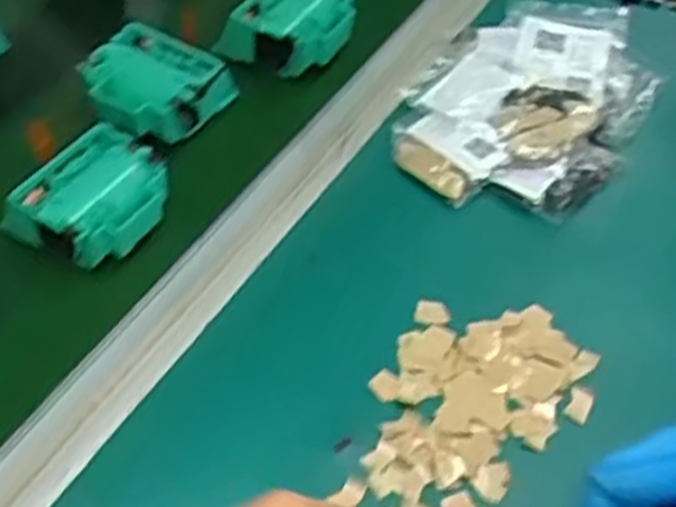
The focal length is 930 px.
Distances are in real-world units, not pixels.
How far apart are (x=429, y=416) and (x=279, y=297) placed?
0.113 m

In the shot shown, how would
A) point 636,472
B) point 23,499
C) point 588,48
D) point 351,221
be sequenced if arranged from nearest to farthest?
point 636,472 → point 23,499 → point 351,221 → point 588,48

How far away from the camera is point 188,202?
0.580 metres

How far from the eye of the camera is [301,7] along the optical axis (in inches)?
25.35

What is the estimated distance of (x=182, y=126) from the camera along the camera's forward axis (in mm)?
569

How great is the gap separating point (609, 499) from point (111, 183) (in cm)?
30.5

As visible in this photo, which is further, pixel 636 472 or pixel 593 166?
pixel 593 166

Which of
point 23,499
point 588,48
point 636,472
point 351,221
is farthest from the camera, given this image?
point 588,48

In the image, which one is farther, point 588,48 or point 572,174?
point 588,48

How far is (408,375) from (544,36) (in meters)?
0.282

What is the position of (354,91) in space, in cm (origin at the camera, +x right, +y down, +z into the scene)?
(1.0, -10.3, 59.3)

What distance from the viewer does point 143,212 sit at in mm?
497

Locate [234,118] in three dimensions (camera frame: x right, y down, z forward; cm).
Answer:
(-6.8, -8.9, 61.0)

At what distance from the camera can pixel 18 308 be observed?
572mm

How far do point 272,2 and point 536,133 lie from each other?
0.201 metres

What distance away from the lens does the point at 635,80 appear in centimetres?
63.5

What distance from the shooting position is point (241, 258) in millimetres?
567

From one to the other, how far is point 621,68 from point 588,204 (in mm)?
113

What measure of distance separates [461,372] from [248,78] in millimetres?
255

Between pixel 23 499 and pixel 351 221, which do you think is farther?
pixel 351 221

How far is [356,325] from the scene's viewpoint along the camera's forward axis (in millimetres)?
550

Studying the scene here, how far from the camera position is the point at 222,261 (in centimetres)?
55.9

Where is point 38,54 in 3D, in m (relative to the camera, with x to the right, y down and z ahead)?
(-0.227, -0.151, 0.689)
